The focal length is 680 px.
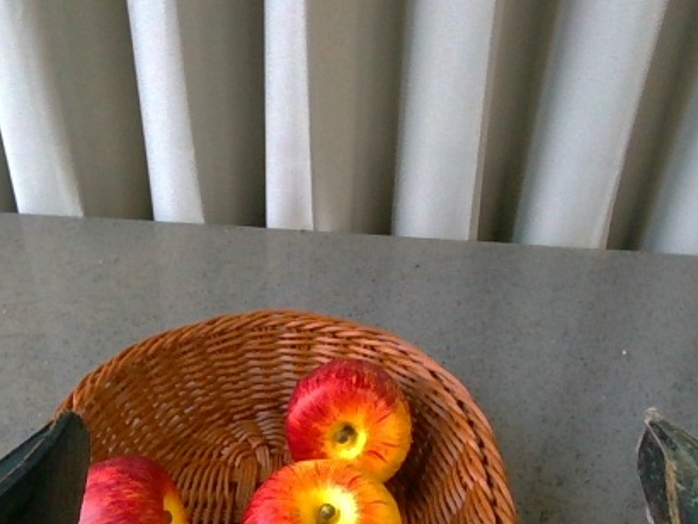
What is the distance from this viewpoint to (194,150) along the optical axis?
657 millimetres

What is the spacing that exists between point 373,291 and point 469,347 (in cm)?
10.6

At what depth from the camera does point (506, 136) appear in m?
0.678

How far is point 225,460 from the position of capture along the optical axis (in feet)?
1.298

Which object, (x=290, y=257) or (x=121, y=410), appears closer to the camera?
(x=121, y=410)

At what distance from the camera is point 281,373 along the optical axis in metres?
0.435

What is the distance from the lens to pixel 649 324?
58.2cm

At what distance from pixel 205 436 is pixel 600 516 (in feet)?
0.779

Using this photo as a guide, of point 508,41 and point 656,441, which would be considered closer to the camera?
point 656,441

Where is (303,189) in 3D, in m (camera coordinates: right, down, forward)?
(-0.045, -0.070, 0.670)

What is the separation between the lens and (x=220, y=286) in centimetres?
59.7

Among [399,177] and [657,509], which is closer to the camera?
[657,509]

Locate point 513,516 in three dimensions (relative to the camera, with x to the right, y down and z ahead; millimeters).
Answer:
(72, 112, 299)

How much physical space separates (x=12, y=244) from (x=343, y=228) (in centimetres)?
33.3

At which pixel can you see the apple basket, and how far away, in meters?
(482, 521), 0.303 meters

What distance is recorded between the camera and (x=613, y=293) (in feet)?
2.039

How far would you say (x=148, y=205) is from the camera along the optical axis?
72.8cm

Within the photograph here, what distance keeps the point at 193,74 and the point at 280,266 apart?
0.633 feet
